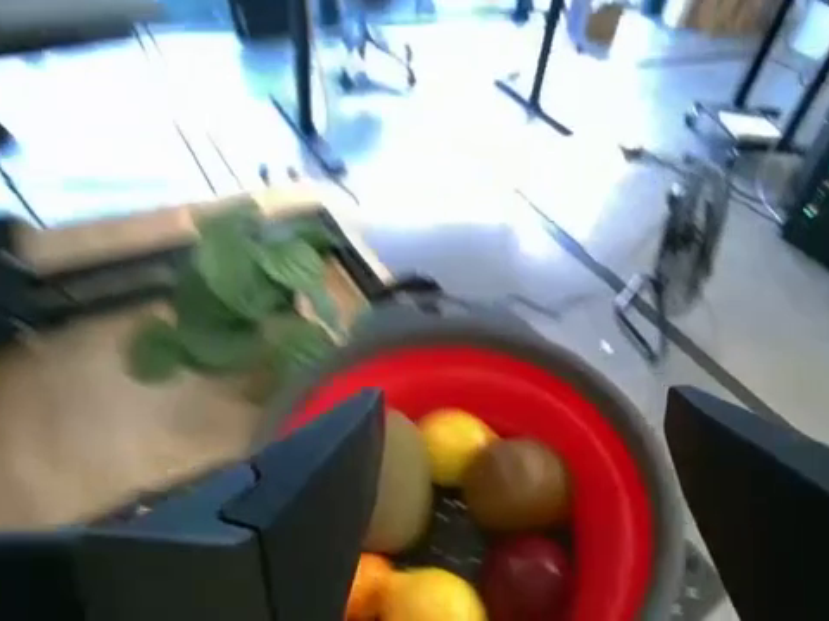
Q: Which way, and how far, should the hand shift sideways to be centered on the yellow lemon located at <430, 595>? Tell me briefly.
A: Probably 33 mm left.
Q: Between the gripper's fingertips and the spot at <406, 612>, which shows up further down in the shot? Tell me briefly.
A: The spot at <406, 612> is further down in the shot.
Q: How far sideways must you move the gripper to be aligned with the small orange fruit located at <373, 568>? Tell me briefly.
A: 59 mm left, more or less.
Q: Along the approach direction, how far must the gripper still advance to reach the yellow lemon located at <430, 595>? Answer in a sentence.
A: It's 85 mm.
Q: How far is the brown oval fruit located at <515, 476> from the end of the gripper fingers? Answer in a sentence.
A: I'd put it at 179 mm.
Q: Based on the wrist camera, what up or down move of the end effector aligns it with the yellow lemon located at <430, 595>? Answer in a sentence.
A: I'd say 143 mm down.
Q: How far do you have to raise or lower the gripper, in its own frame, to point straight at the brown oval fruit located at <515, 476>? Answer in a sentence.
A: Go 119 mm down.
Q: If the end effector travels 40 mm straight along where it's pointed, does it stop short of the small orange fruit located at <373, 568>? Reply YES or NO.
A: YES
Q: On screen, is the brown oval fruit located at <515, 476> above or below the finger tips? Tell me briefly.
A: In the image, the brown oval fruit located at <515, 476> is below the finger tips.
